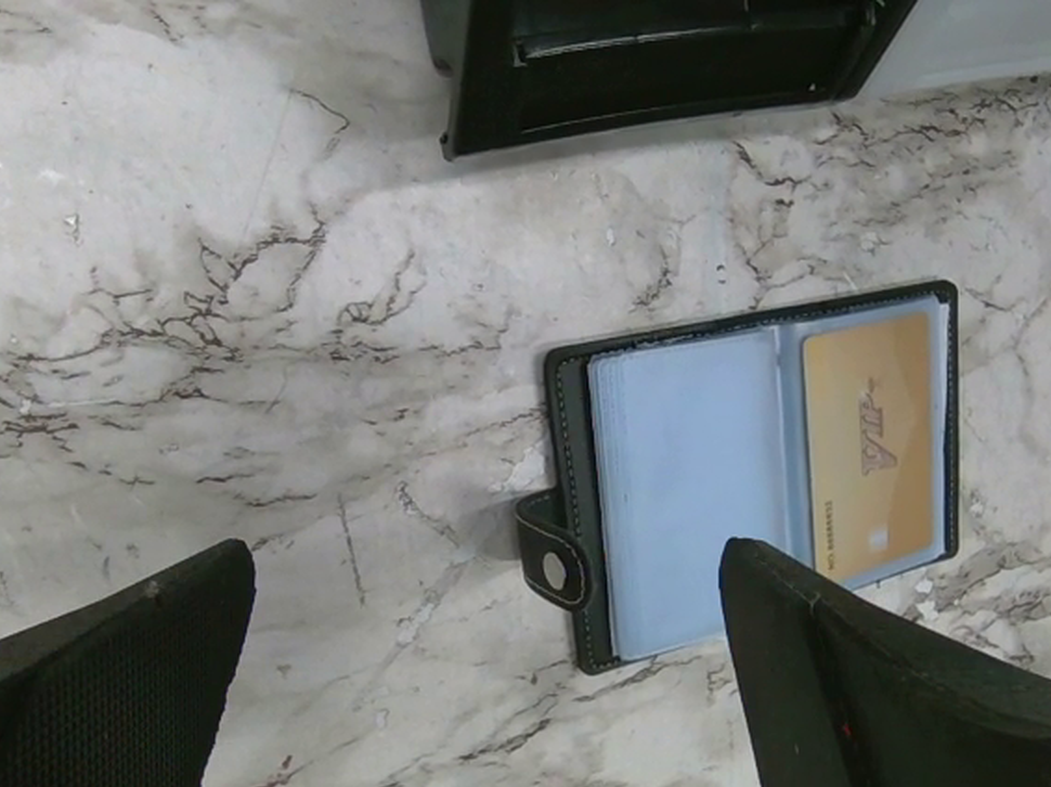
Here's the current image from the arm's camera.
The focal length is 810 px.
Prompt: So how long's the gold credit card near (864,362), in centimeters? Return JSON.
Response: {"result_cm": 8.5}

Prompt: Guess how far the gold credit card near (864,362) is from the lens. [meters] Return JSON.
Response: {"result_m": 0.264}

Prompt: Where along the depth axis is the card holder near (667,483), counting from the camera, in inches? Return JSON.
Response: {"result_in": 9.6}

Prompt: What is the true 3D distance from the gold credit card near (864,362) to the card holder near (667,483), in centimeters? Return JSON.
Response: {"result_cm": 8.1}

